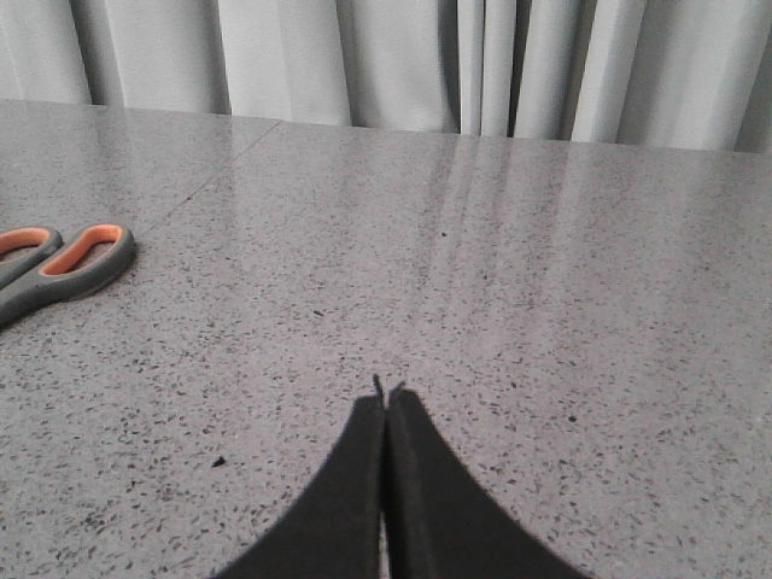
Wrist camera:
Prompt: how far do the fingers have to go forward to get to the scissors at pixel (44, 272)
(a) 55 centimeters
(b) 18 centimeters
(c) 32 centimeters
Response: (b)

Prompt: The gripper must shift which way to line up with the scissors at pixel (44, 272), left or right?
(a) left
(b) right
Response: (a)

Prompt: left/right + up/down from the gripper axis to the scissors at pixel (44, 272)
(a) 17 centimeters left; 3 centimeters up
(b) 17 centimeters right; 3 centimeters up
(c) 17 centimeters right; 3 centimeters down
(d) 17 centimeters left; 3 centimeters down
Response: (d)

